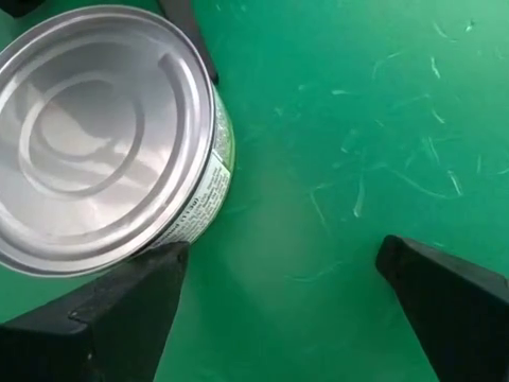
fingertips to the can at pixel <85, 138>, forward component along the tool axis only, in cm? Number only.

1.3

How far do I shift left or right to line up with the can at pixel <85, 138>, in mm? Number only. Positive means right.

-64

